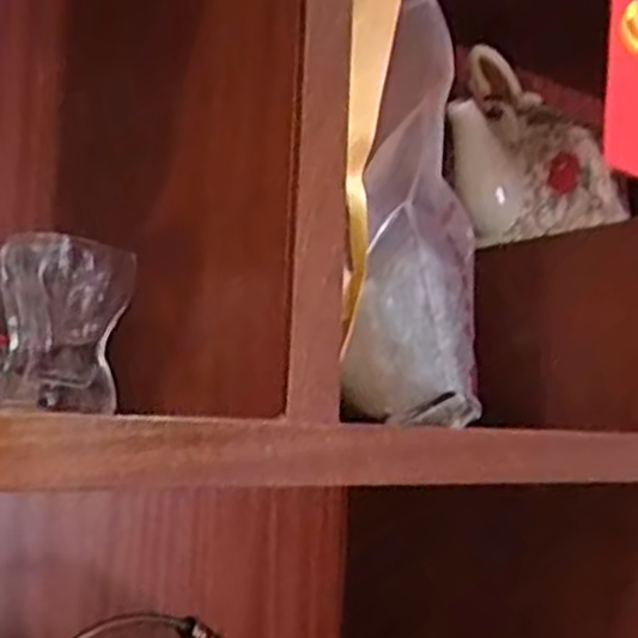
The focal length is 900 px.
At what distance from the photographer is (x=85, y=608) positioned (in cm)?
47.4

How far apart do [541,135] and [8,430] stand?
403mm

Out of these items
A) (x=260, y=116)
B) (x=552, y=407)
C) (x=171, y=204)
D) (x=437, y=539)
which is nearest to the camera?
(x=260, y=116)

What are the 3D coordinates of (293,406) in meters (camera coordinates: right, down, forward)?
(-0.008, 0.027, 0.277)

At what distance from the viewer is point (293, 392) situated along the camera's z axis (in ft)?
0.913

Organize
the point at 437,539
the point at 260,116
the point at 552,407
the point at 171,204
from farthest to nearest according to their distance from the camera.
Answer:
the point at 437,539 > the point at 552,407 > the point at 171,204 > the point at 260,116

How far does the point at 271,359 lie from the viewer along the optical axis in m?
0.283

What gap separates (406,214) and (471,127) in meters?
0.090

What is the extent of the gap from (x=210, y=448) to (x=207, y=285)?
82 mm

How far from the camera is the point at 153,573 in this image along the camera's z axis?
0.495m

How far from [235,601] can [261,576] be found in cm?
2.1

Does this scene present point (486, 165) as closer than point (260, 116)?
No

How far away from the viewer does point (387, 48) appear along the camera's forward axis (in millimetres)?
406

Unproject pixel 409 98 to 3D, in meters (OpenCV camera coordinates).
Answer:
(0.044, -0.107, 0.434)

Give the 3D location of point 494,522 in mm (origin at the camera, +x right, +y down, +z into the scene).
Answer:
(93, 108, 473)

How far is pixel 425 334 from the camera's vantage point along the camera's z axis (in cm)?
44.5

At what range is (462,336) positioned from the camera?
0.454 meters

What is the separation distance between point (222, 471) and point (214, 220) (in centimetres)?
10.5

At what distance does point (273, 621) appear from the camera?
533 mm

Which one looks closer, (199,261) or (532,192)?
(199,261)

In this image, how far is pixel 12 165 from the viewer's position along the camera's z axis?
0.468 metres

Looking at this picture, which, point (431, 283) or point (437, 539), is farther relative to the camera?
point (437, 539)

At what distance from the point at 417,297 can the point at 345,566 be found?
0.198 meters
